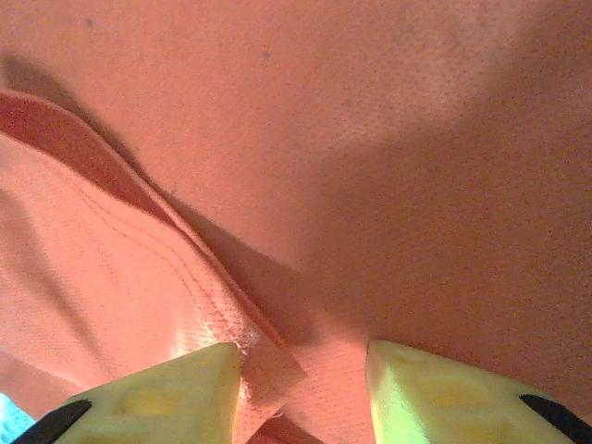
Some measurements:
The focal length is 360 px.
For this image, determine the depth of the spot at pixel 147,281.
A) 12.4cm
B) 7.8cm
C) 19.6cm
A) 12.4cm
For this image, determine the depth of the spot at pixel 61,269.
A) 15.0cm
B) 31.0cm
A) 15.0cm
For this image, determine the depth of the spot at pixel 114,182.
A) 1.2cm
B) 5.6cm
C) 11.9cm
D) 2.6cm
C) 11.9cm
For this image, determine the depth of the spot at pixel 119,281.
A) 22.2cm
B) 13.3cm
B) 13.3cm
For this image, determine the depth of the spot at pixel 83,267.
A) 14.2cm
B) 7.9cm
A) 14.2cm
For this image, determine the depth of the spot at pixel 228,47.
A) 6.0cm
B) 9.1cm
C) 13.7cm
D) 4.0cm
B) 9.1cm
What's the distance from my viewpoint to the spot at pixel 245,410?
A) 10.5cm
B) 55.8cm
C) 32.0cm
D) 18.3cm
A) 10.5cm
Say how far the spot at pixel 83,267 is from the spot at pixel 119,281.
A) 1.1cm
B) 2.2cm
B) 2.2cm
